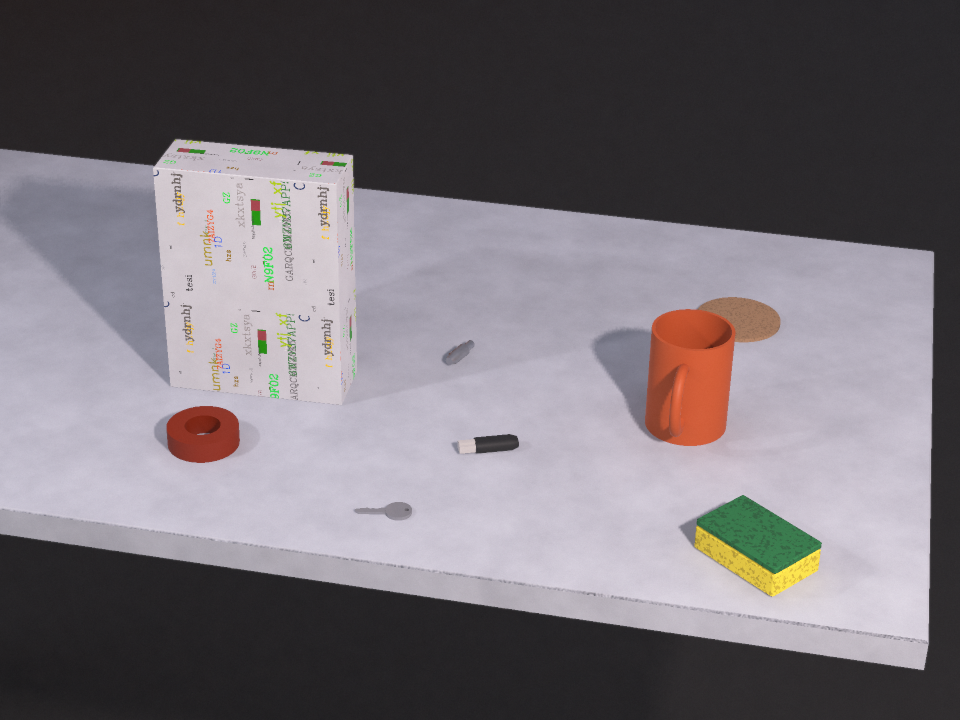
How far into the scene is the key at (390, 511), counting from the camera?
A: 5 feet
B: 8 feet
A
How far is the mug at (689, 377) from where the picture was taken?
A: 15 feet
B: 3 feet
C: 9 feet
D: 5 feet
D
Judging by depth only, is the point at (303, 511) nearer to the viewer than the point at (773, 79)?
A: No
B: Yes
B
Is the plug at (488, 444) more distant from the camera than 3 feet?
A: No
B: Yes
B
